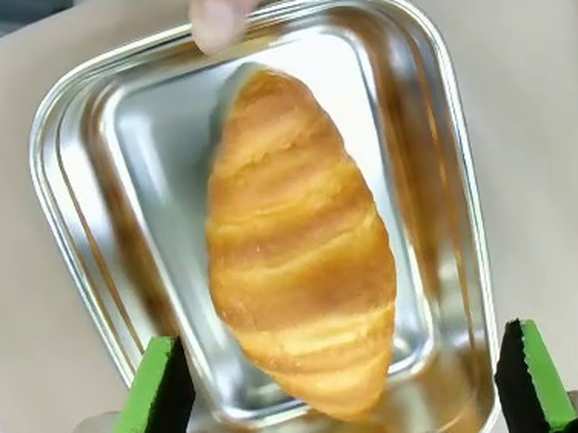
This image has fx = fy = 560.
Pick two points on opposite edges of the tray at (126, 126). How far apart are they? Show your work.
Actual size ≈ 12.8 cm
Opposite edges: (90, 310), (477, 199)
Size in pixels = √((477 - 90)² + (310 - 199)²) = 403 px
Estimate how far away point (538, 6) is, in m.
0.210
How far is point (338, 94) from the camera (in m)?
0.211
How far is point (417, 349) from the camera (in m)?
0.250
